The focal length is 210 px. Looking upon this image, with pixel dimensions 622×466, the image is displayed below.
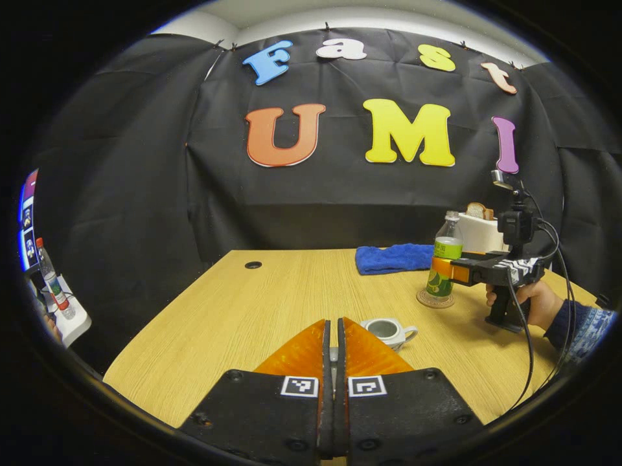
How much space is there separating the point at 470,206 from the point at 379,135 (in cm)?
42.1

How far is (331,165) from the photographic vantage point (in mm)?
674

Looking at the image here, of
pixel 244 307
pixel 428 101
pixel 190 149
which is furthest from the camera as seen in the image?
pixel 190 149

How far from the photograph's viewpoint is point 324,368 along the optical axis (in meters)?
0.079

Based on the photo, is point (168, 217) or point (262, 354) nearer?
point (262, 354)

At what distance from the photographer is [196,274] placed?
75.7 cm

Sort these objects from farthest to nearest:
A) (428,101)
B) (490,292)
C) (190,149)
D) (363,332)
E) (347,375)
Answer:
1. (190,149)
2. (428,101)
3. (490,292)
4. (363,332)
5. (347,375)

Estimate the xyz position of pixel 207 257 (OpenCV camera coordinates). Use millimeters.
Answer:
(-437, 112, 791)

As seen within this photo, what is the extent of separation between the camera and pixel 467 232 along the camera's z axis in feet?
1.709

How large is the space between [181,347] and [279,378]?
293mm

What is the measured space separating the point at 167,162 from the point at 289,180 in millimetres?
506

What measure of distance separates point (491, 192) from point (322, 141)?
2.269 ft

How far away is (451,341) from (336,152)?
68.8 centimetres

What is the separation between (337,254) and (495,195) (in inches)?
27.27

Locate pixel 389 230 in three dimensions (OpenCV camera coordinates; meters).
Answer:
(0.273, -0.010, 0.682)

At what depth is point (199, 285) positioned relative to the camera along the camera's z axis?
1.510ft

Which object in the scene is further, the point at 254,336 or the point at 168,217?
the point at 168,217

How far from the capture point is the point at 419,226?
0.659m

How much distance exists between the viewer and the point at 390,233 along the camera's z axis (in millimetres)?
685

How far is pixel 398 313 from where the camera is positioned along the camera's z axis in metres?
0.336

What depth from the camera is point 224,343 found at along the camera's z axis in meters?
0.264

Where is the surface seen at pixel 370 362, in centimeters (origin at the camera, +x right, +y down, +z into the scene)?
(2.8, 7.4, 8.2)
